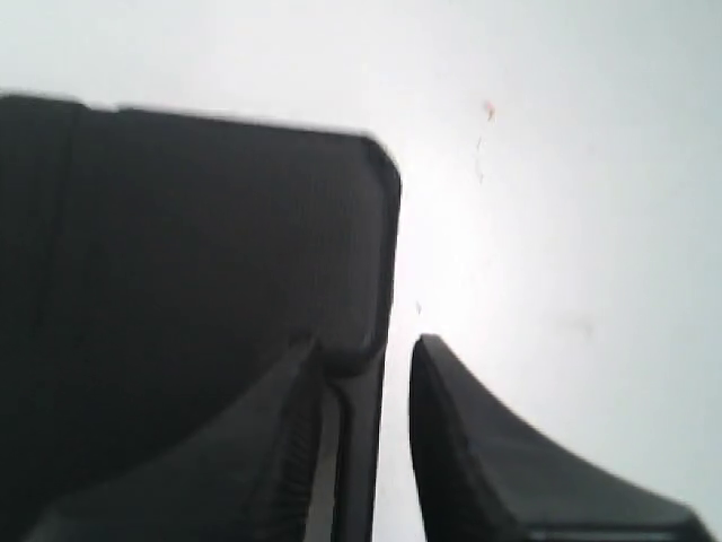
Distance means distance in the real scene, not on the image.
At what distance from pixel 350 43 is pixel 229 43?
0.06 m

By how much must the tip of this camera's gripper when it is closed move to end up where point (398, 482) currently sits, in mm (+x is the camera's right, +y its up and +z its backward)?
(15, -65, -117)

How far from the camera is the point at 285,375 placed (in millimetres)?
95

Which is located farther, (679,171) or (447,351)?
(679,171)

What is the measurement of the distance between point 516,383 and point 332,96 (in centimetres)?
15.9

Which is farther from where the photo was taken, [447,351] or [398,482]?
[398,482]

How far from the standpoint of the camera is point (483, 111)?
0.904ft

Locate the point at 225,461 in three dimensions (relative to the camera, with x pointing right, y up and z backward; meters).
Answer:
(-0.016, -0.026, -0.067)

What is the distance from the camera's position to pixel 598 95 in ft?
0.93

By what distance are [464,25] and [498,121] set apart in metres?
0.05

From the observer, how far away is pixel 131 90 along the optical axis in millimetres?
258

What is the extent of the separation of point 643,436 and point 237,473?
243 mm

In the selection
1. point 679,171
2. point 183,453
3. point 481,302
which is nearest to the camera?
point 183,453

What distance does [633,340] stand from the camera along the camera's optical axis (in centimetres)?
26.1

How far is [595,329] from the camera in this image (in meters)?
0.26

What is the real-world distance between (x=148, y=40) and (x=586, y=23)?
0.22 m

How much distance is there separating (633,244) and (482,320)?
0.09 metres

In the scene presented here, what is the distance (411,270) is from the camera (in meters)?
0.26

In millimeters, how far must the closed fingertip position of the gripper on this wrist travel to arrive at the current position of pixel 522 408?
152

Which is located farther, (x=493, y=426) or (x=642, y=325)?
(x=642, y=325)

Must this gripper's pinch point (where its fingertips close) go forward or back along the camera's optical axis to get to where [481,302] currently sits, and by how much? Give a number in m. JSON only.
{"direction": "forward", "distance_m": 0.137}

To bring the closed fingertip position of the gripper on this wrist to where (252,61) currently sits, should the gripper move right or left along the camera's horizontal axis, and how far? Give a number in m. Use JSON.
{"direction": "left", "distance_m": 0.053}

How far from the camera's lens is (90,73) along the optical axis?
0.842 ft

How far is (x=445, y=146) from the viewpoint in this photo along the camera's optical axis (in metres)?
0.27

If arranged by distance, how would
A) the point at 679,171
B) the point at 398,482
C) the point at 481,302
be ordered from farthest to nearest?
1. the point at 679,171
2. the point at 481,302
3. the point at 398,482

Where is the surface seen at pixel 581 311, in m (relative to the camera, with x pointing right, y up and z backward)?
(0.104, -0.029, -0.261)

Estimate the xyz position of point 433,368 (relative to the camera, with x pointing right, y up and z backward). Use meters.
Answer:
(0.013, -0.021, -0.099)
